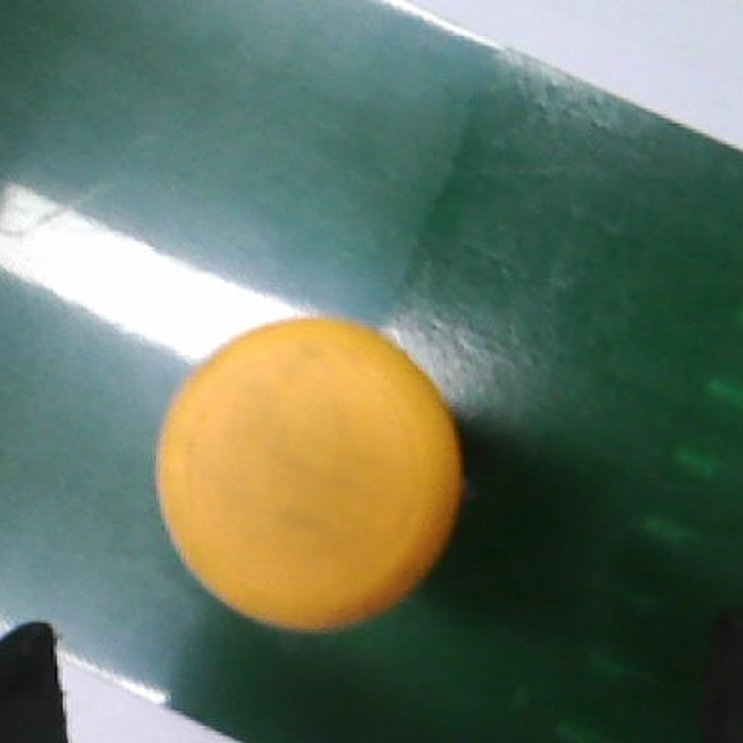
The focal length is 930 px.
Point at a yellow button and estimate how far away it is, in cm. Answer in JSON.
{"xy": [308, 476], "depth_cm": 11.9}
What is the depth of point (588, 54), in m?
0.257
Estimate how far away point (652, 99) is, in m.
0.256
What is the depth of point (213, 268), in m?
0.189
